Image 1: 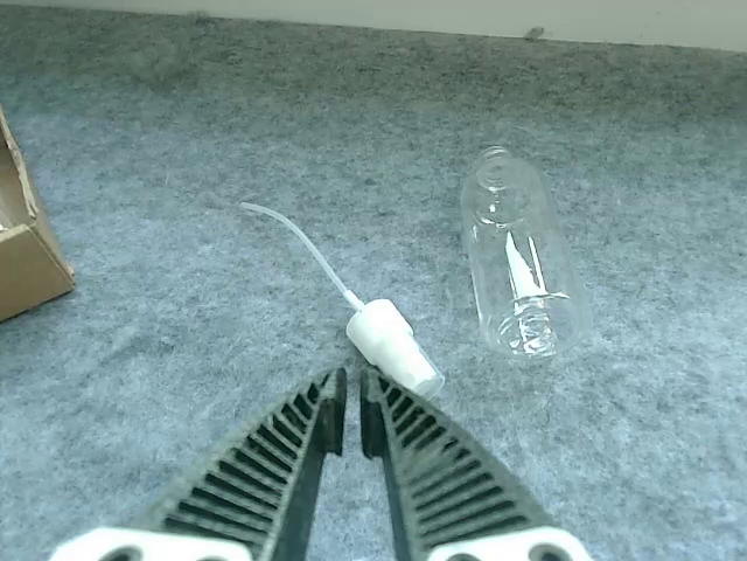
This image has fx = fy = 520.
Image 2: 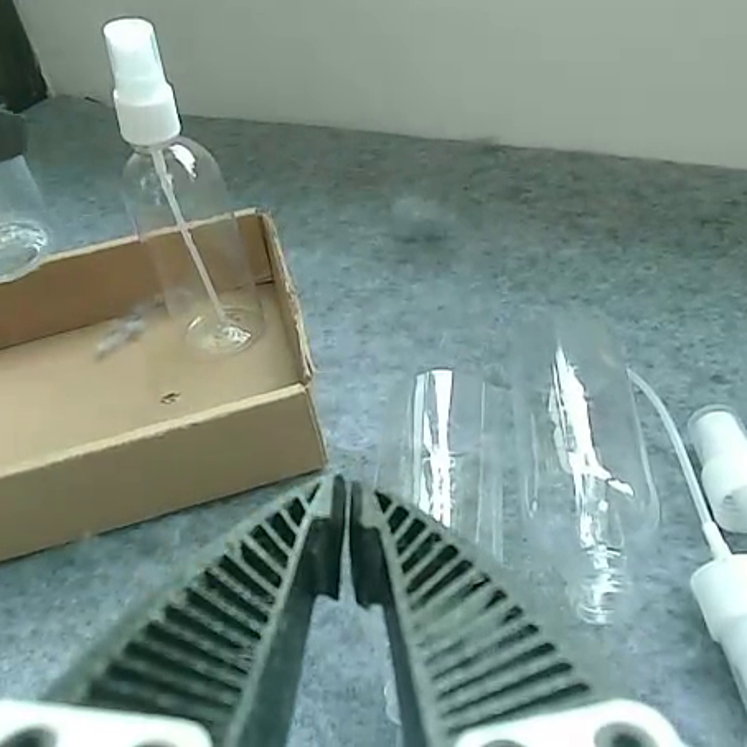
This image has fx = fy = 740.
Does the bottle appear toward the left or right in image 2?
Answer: Left.
